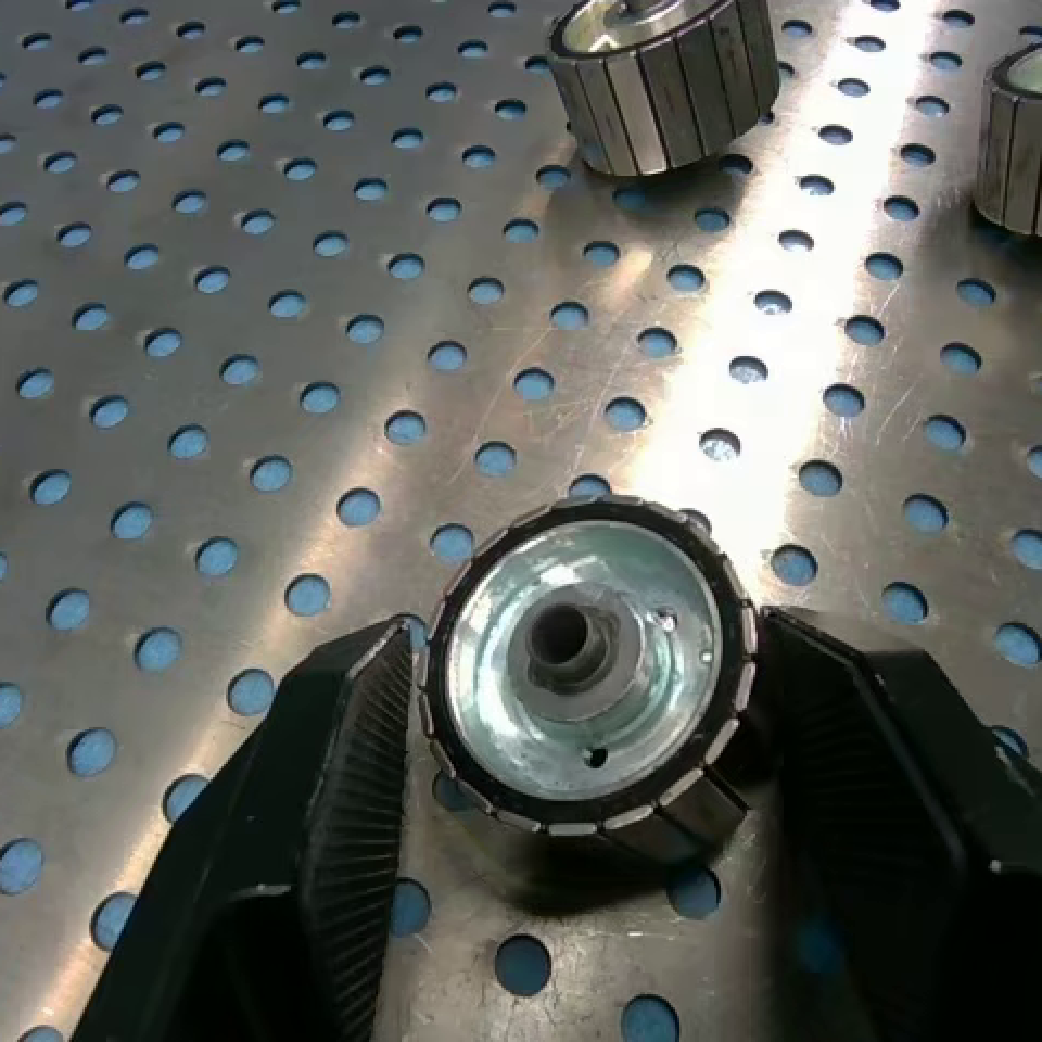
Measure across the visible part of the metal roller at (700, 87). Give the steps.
True size ≈ 3.7 cm
Edge pixels: (558, 87), (778, 87)
Size in pixels = 778 − 558 = 220 px
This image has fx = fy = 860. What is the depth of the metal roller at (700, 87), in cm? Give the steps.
Distance = focal length × true size / size in pixels = 860 × 3.7 / 220 = 14.5 cm
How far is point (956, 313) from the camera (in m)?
0.14
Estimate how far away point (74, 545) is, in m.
0.13
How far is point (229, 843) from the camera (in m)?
0.07
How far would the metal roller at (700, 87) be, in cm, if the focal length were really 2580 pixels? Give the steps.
Distance = focal length × true size / size in pixels = 2580 × 3.7 / 220 = 43.4 cm
